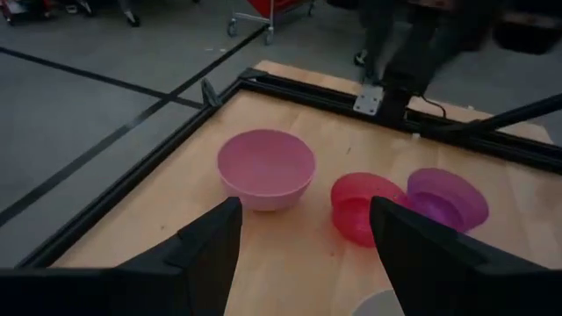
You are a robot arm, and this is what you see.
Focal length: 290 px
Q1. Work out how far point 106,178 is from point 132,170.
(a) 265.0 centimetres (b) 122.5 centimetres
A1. b

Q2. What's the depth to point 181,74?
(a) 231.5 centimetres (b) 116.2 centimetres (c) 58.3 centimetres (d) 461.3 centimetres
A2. a

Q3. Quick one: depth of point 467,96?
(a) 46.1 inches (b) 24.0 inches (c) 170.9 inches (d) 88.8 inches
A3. d

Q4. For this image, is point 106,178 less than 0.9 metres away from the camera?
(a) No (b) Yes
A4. a

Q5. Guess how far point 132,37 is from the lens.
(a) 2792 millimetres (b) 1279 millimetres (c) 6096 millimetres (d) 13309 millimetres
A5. a

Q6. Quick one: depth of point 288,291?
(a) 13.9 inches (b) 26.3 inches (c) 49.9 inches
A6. a

